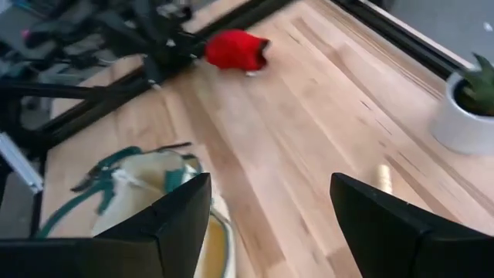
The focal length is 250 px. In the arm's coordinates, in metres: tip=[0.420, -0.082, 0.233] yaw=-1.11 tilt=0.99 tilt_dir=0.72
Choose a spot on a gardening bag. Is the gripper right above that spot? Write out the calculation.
Gardening bag: pixel (147, 192)
Where the gripper would land: (334, 258)
Gap right in the image ≈ -0.183 m
Gap up in the image ≈ 0.061 m
Image right, in the arm's axes = (cos(yaw), sin(yaw)) = (cos(-1.11), sin(-1.11)) = (0.445, -0.896)
Image up, in the arm's axes = (-sin(yaw), cos(yaw)) = (0.896, 0.445)
Move = gap right × image right + gap up × image up = -0.183 × (0.445, -0.896) + 0.061 × (0.896, 0.445) = (-0.027, 0.191) m
Target = tip + move = (0.420, -0.082) + (-0.027, 0.191) = (0.393, 0.109) m
Distance to move = √((-0.027)² + 0.191²) = 0.193 m
Lined up (within 0.02 m)? 0.193 ≥ 0.02, so no
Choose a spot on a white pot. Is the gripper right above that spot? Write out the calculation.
White pot: pixel (468, 116)
Where the gripper would land: (334, 258)
Gap right in the image ≈ 0.164 m
Gap up in the image ≈ 0.119 m
Image right, in the arm's axes = (cos(yaw), sin(yaw)) = (cos(-1.11), sin(-1.11)) = (0.445, -0.896)
Image up, in the arm's axes = (-sin(yaw), cos(yaw)) = (0.896, 0.445)
Move = gap right × image right + gap up × image up = 0.164 × (0.445, -0.896) + 0.119 × (0.896, 0.445) = (0.180, -0.094) m
Target = tip + move = (0.420, -0.082) + (0.180, -0.094) = (0.600, -0.176) m
Distance to move = √(0.180² + (-0.094)²) = 0.203 m
Lined up (within 0.02 m)? 0.203 ≥ 0.02, so no
